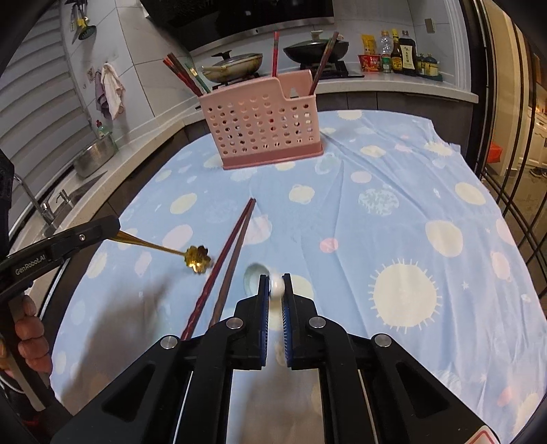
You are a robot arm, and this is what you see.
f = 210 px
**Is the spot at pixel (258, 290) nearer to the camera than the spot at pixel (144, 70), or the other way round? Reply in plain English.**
Checking the spot at pixel (144, 70) against the spot at pixel (258, 290), the one with less depth is the spot at pixel (258, 290).

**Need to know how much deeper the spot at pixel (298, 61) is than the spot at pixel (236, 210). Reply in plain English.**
With the spot at pixel (236, 210) set to zero depth, the spot at pixel (298, 61) sits at 51 centimeters.

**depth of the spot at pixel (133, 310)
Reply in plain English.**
The z-distance from the camera to the spot at pixel (133, 310) is 20 centimeters.

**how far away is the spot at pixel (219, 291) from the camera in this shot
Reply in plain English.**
From where the picture was taken, the spot at pixel (219, 291) is about 20 centimeters away.

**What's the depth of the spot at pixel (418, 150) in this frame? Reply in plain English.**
The estimated depth of the spot at pixel (418, 150) from the camera is 30 centimeters.

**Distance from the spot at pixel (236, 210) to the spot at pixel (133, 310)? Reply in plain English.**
The segment joining the spot at pixel (133, 310) and the spot at pixel (236, 210) has a length of 19 centimeters.

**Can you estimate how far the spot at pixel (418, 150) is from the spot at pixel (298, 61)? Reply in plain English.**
The actual distance between the spot at pixel (298, 61) and the spot at pixel (418, 150) is close to 84 centimeters.

